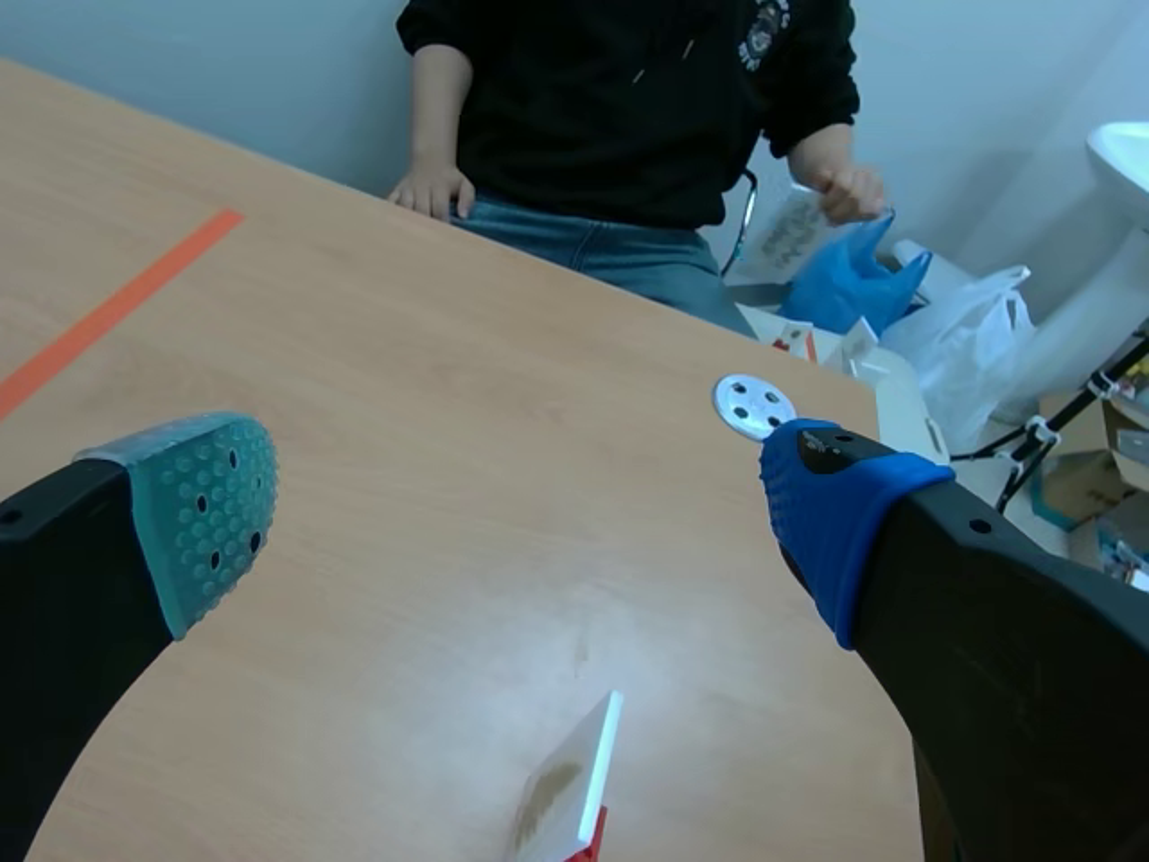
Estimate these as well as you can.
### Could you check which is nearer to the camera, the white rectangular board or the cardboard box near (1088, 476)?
white rectangular board

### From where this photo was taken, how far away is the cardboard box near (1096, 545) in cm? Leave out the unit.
165.6

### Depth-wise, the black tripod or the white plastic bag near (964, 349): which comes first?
black tripod

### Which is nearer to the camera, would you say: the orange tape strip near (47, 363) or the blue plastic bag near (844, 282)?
orange tape strip

